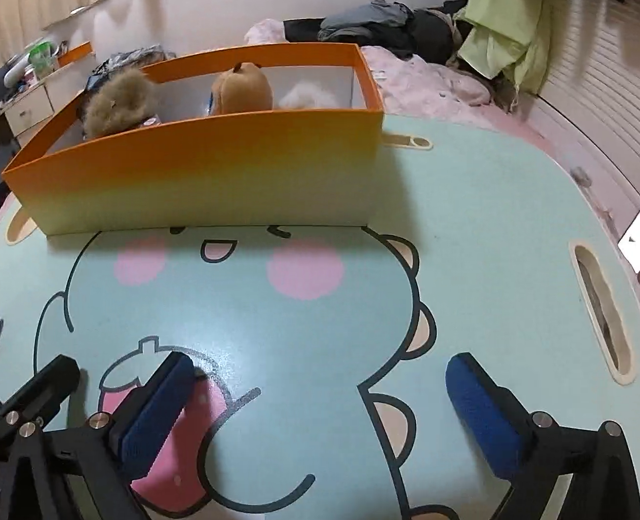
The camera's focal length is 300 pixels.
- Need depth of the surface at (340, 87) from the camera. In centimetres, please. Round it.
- That's 20 centimetres.
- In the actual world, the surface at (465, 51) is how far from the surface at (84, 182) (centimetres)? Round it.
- About 115 centimetres.
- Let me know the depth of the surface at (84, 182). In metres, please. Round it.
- 0.12 metres, roughly.
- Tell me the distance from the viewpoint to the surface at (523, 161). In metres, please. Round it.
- The camera is 0.21 metres from the surface at (523, 161).
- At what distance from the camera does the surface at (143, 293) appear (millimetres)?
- About 132 millimetres from the camera.
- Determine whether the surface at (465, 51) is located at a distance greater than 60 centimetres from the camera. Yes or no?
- yes
